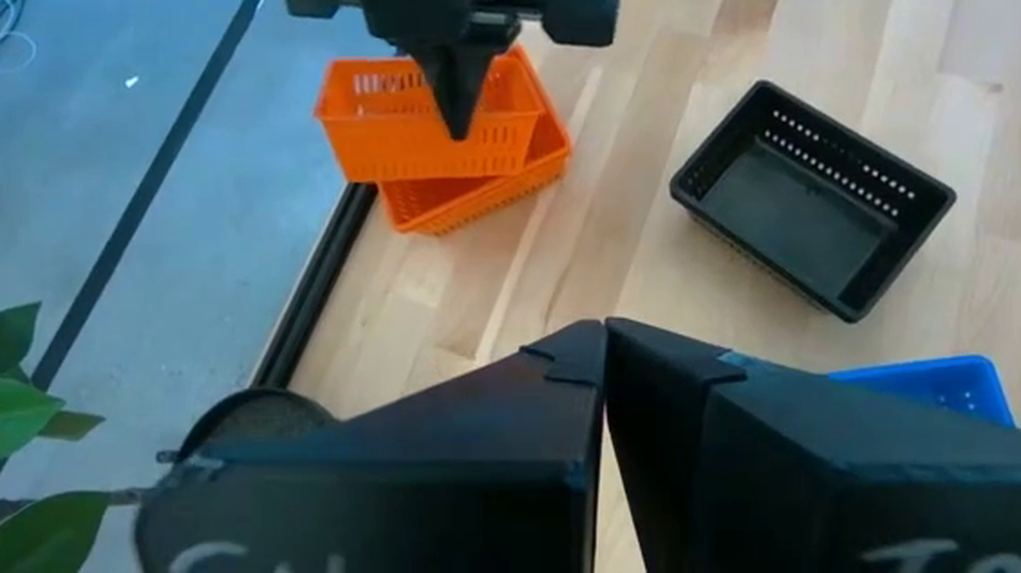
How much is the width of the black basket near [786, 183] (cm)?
about 16.4 centimetres
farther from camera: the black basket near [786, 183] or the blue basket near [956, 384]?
the black basket
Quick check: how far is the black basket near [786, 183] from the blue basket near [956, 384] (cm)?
about 19.3 centimetres
